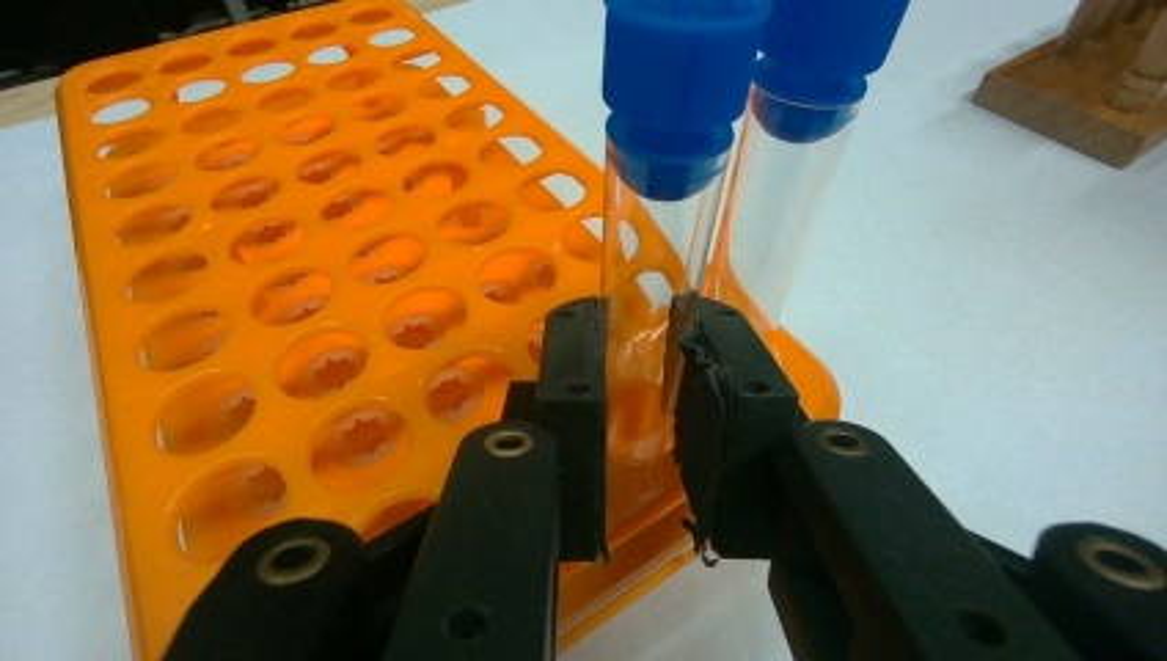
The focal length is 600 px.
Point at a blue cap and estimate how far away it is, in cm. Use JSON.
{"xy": [678, 42], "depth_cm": 5.0}
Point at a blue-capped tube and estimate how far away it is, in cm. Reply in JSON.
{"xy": [829, 37], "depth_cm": 5.7}
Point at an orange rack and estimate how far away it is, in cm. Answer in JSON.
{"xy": [334, 205], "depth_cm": 15.7}
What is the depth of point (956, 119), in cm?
26.8
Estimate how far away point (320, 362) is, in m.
0.126
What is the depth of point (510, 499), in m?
0.062
